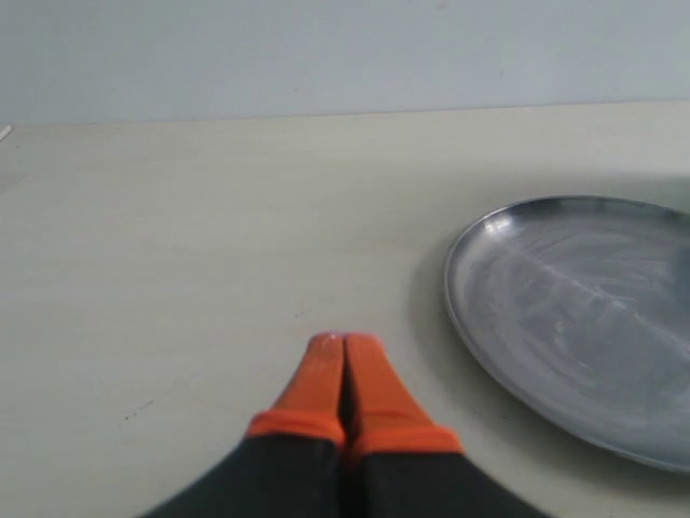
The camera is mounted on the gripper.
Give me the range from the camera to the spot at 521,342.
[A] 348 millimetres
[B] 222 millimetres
[A]
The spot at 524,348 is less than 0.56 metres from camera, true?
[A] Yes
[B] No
[A]
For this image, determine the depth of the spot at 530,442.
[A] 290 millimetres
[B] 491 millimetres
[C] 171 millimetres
[A]
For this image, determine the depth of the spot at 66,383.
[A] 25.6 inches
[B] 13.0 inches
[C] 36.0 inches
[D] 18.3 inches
[B]
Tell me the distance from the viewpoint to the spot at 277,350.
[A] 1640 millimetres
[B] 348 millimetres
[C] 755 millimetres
[B]
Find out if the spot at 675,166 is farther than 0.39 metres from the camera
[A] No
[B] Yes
[B]
